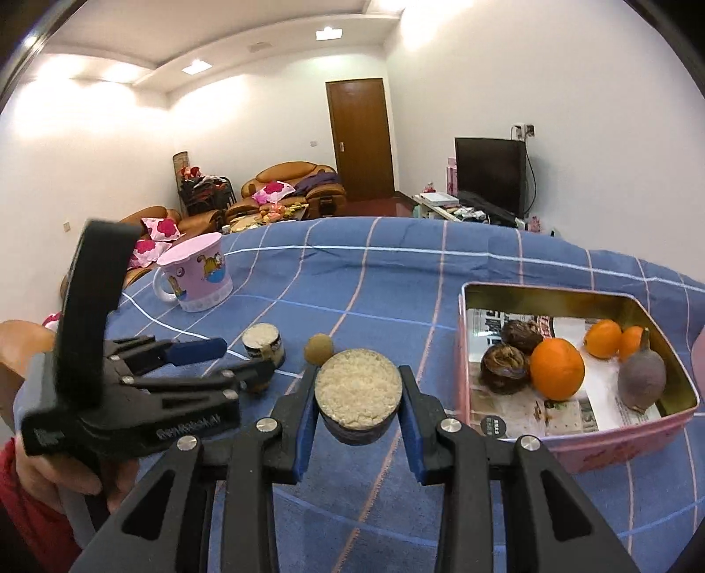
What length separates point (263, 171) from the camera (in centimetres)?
350.0

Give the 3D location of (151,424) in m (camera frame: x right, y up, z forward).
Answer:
(-0.086, -0.051, 0.081)

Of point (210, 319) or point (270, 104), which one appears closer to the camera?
point (210, 319)

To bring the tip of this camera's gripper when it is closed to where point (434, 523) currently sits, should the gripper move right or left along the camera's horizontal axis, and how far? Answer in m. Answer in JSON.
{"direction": "right", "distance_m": 0.041}

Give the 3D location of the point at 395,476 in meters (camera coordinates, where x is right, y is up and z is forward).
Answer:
(0.023, -0.101, 0.134)

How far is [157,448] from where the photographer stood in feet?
0.271

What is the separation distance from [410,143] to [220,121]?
2.986m

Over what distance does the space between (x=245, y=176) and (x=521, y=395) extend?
454.3 centimetres

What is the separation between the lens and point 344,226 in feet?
1.138

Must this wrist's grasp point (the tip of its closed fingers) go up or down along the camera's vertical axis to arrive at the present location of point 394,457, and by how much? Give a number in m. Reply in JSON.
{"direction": "down", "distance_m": 0.058}

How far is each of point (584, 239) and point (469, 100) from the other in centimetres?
146.1

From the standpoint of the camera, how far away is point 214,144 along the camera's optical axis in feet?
11.057

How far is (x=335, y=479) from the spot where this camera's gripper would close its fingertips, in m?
0.069

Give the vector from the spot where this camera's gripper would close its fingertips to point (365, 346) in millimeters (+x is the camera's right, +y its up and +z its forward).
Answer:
(7, -1, 107)

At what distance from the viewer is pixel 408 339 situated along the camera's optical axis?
238 mm

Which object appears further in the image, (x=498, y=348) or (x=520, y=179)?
(x=520, y=179)

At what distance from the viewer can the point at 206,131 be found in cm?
322.7

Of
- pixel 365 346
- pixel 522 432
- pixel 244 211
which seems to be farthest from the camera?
pixel 244 211

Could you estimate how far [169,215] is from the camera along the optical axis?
112.61 inches

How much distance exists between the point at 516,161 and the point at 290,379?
5.072ft

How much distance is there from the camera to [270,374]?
18.8cm

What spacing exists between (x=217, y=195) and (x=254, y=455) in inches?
163.69

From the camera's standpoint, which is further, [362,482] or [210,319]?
[210,319]

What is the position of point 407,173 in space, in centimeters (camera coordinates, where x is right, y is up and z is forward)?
(76.3, 191.0, 359.9)

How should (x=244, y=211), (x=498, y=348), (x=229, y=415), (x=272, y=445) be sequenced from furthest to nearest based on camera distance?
(x=244, y=211)
(x=498, y=348)
(x=229, y=415)
(x=272, y=445)

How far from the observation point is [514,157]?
1.135 m

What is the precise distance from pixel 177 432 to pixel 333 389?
7.6cm
